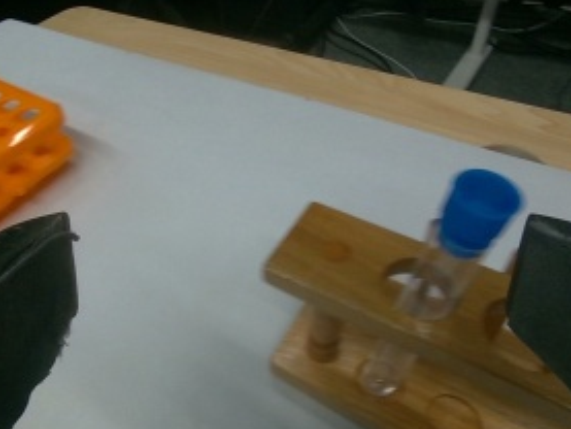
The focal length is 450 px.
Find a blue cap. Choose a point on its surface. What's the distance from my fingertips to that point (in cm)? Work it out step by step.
Where the fingertips would meet: pixel (279, 240), depth: about 11.2 cm
Blue cap: pixel (483, 201), depth: about 10.5 cm
Ahead = object depth - fingertip depth = 10.5 - 11.2 = -0.7 cm
Right of the fingertips: about 4.7 cm
Down from the fingertips: about -1.0 cm
Distance = sqrt(ahead^2 + right^2 + down^2) = sqrt((-0.7)^2 + 4.7^2 + (-1.0)^2) = 4.9 cm
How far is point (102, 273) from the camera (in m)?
0.26
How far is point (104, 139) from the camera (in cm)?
34.7
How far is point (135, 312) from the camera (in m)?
0.24
